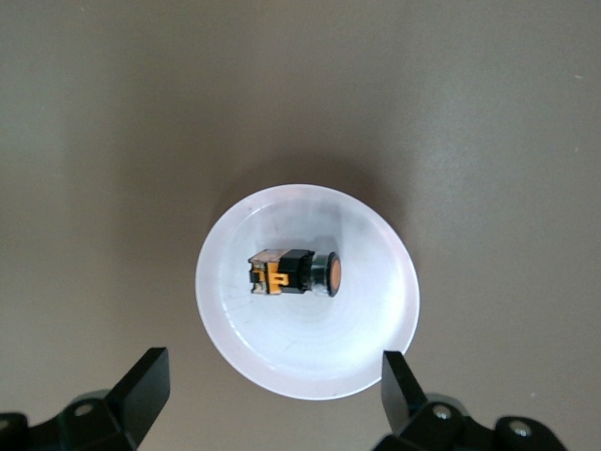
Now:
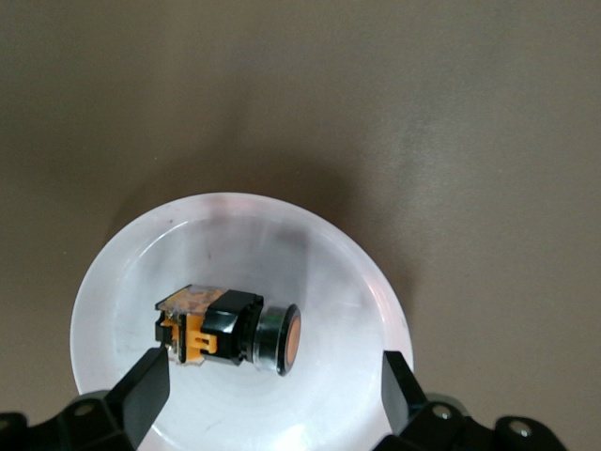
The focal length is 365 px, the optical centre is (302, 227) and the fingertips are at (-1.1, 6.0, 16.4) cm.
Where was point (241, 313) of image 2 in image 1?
[300, 259]
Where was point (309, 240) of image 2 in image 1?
[341, 210]
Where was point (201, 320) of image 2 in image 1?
[277, 266]
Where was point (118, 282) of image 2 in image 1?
[221, 253]
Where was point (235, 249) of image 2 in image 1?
[292, 222]
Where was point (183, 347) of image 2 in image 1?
[267, 283]
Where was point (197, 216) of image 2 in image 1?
[266, 203]
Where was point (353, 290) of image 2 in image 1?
[374, 242]
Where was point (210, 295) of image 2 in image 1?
[280, 253]
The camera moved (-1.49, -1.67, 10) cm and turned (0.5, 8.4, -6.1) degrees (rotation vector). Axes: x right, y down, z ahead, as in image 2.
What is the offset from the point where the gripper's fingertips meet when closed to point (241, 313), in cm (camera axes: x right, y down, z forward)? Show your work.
In image 1: (300, 259)
Lens distortion: small
With the camera's turn undone = (300, 259) rotated by (-0.5, -8.4, 6.1) degrees = (243, 259)
Disparity in y = 259 - 313 = -54 px
Pixels from centre = 259 - 227 = 32 px
Depth = (focal length * move down - pixels from centre * move ahead) / disparity = (365 * (-1.67) - 32 * 10) / (-54) = (-609.55 - 320) / (-54) = -929.55 / (-54) = 17.2 cm
Right of the camera = (x - centre x) * depth / focal length = (241 - 302) * 17.2 / 365 = -2.9 cm
Down from the camera = (y - centre y) * depth / focal length = (313 - 227) * 17.2 / 365 = 4.1 cm
From the fingertips = (right, down, depth) - fingertips = (-2.9, 4.1, 17.2) - (-1.1, 6.0, 16.4) = (-1.8, -1.9, 0.8) cm
Between the fingers? no
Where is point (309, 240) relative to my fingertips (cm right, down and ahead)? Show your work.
In image 1: (341, 210)
Lens distortion: small
With the camera's turn undone = (341, 210) rotated by (-0.5, -8.4, 6.1) degrees = (289, 215)
Disparity in y = 215 - 240 = -25 px
Pixels from centre = 215 - 227 = -12 px
Depth = (focal length * move down - pixels from centre * move ahead) / disparity = (365 * (-1.67) - (-12) * 10) / (-25) = (-609.55 - (-120)) / (-25) = -489.55 / (-25) = 19.6 cm
Right of the camera = (x - centre x) * depth / focal length = (309 - 302) * 19.6 / 365 = 0.4 cm
Down from the camera = (y - centre y) * depth / focal length = (240 - 227) * 19.6 / 365 = 0.7 cm
From the fingertips = (right, down, depth) - fingertips = (0.4, 0.7, 19.6) - (-1.1, 6.0, 16.4) = (1.5, -5.3, 3.2) cm
Between the fingers? no
